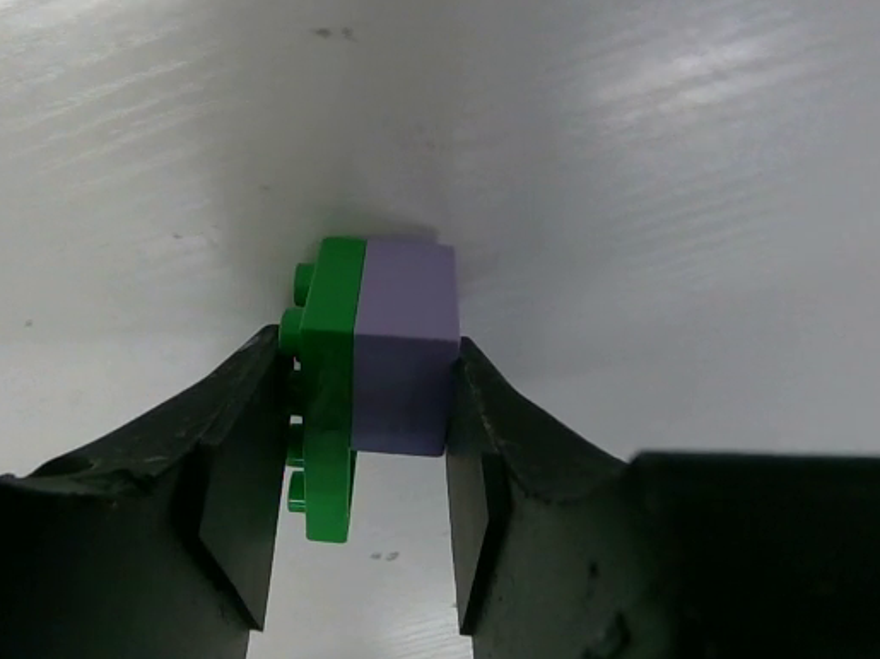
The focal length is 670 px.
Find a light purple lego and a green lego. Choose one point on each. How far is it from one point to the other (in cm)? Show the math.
Light purple lego: at (407, 304), depth ≈ 12.9 cm
Green lego: at (316, 326), depth ≈ 12.1 cm
Gap across the image ≈ 1.7 cm
Depth gap = 12.9 − 12.1 = 0.8 cm
Distance = √(gap across the image² + depth gap²) = √(1.7² + 0.8²) = 1.9 cm
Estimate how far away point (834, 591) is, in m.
0.03
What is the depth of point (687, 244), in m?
0.16
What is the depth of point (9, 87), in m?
0.12
